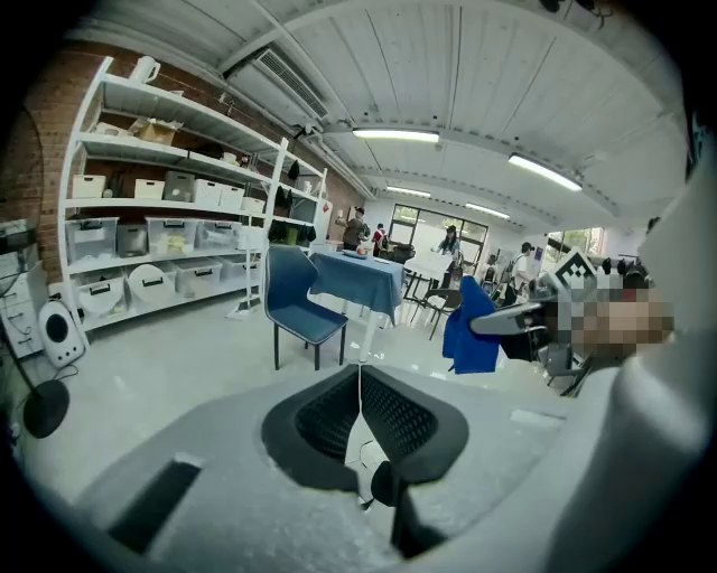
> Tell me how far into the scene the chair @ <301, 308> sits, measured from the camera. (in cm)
106.8 centimetres.
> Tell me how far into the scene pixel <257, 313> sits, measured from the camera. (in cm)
154.5 centimetres.
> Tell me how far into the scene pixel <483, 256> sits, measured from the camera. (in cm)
463.9 centimetres.
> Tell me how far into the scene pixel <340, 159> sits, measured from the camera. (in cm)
309.6 centimetres.
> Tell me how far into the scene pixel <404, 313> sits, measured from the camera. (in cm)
247.1 centimetres.
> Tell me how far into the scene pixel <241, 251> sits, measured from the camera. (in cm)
153.3 centimetres.
